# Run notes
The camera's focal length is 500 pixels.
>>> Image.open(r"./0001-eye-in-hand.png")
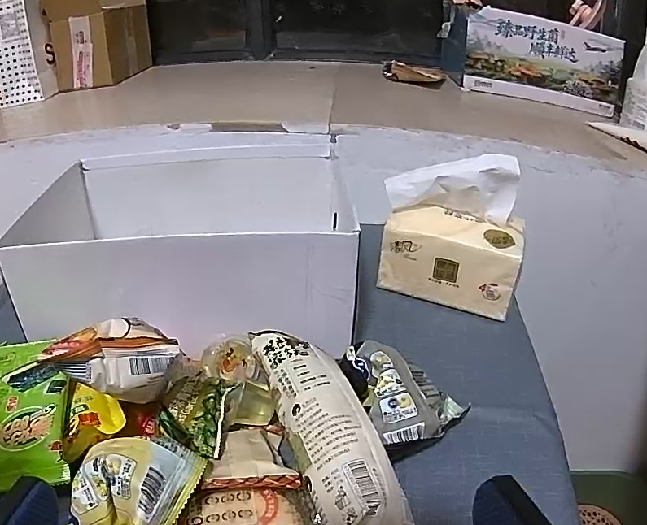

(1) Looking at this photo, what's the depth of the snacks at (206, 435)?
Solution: approximately 0.287m
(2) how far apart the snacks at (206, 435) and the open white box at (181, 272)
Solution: approximately 0.125m
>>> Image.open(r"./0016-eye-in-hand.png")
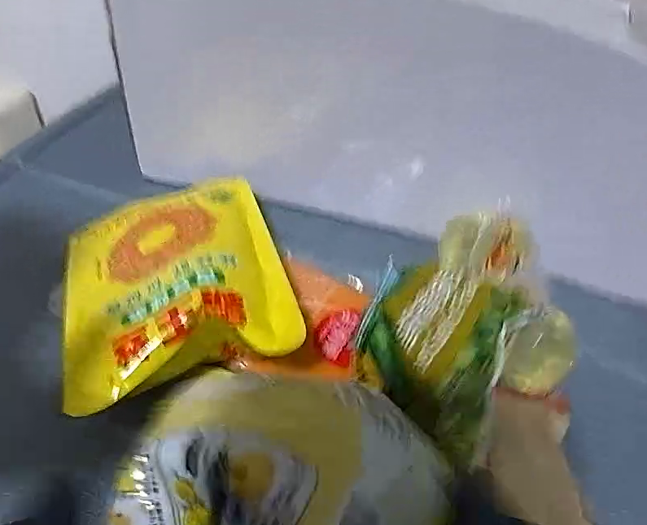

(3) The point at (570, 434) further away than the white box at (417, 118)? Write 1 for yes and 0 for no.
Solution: 0
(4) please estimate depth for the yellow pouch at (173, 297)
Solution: approximately 0.154m
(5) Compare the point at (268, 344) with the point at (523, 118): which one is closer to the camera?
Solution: the point at (268, 344)
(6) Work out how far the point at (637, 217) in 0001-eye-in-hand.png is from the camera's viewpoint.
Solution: approximately 0.576m
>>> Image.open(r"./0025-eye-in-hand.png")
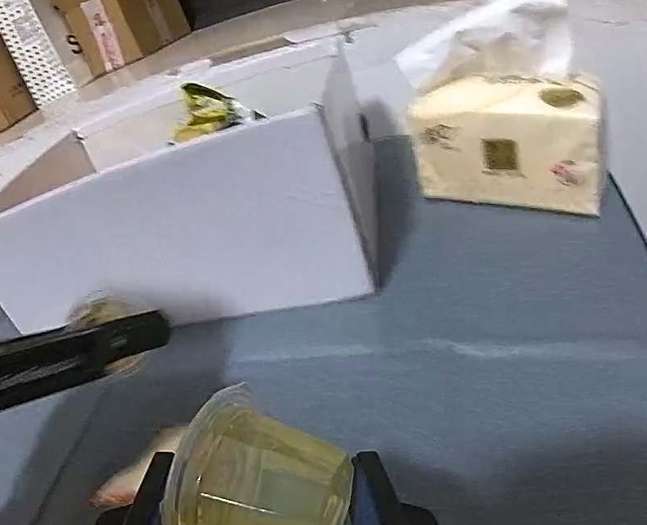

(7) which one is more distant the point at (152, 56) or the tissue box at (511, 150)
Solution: the point at (152, 56)
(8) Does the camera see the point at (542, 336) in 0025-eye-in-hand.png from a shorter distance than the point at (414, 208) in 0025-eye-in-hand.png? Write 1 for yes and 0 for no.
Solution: 1
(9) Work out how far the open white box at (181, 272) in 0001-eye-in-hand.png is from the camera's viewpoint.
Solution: approximately 0.357m
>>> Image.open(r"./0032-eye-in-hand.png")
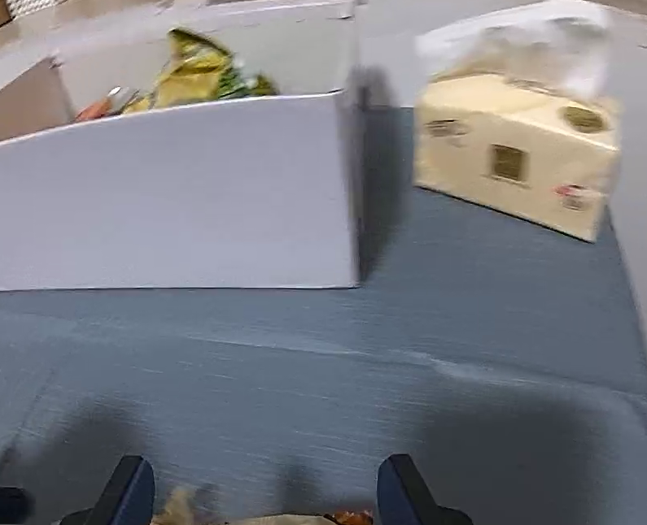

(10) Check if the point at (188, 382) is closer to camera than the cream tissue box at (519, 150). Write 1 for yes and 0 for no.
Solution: 1
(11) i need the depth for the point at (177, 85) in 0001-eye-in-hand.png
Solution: approximately 0.805m
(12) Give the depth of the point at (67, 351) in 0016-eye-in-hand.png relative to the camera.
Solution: approximately 0.155m
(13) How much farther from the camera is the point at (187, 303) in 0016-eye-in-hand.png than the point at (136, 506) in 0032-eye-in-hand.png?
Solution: 0.059m
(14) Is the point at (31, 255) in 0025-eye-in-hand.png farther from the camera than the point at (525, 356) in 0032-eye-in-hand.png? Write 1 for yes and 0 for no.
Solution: 1
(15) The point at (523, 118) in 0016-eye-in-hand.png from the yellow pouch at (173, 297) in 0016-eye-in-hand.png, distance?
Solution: approximately 0.147m
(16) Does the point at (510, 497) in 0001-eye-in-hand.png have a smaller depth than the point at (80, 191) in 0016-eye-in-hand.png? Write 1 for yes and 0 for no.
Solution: 1
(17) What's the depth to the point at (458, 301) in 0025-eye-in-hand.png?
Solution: approximately 0.275m
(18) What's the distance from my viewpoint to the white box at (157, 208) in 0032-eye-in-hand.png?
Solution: approximately 0.257m
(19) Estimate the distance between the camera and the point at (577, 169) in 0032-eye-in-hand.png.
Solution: approximately 0.274m
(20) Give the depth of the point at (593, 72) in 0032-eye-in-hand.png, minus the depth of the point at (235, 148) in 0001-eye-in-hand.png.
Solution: -0.248m
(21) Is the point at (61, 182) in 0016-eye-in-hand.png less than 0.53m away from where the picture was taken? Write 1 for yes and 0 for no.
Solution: 1
